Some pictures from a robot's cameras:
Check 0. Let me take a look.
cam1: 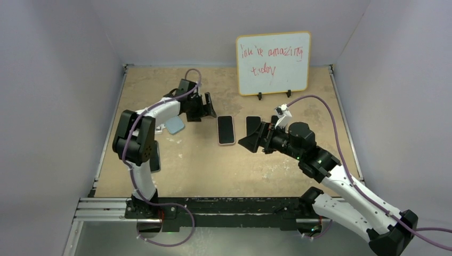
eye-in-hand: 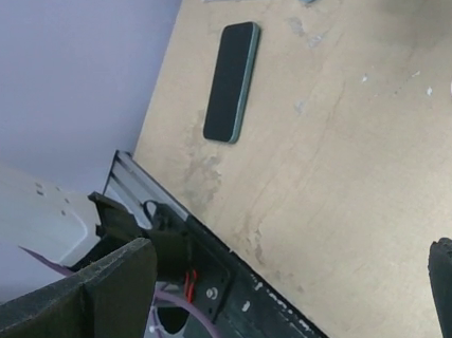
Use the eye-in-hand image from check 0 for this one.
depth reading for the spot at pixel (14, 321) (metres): 0.087
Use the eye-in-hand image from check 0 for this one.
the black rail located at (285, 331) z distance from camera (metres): 0.439
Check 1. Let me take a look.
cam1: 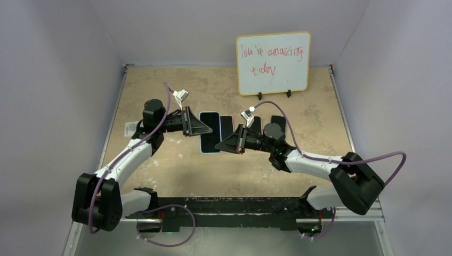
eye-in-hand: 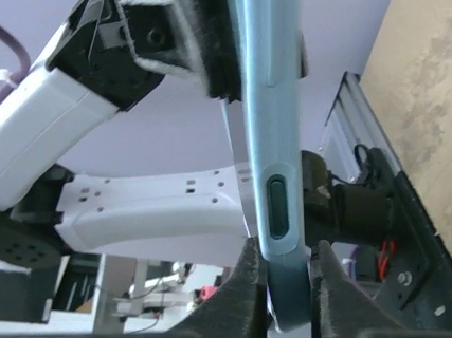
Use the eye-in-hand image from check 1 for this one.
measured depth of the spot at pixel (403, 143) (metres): 0.488
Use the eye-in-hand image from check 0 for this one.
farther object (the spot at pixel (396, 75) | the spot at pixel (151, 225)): spot at pixel (151, 225)
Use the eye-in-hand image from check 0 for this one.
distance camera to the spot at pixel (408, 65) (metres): 0.378
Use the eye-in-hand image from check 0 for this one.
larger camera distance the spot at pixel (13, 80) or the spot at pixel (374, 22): spot at pixel (13, 80)
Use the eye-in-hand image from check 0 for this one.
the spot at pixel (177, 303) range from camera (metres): 0.562
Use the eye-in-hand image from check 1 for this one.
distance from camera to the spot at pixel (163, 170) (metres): 0.814
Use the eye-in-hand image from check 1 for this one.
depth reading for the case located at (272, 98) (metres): 0.094
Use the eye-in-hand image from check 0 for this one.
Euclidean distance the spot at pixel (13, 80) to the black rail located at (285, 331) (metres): 0.525
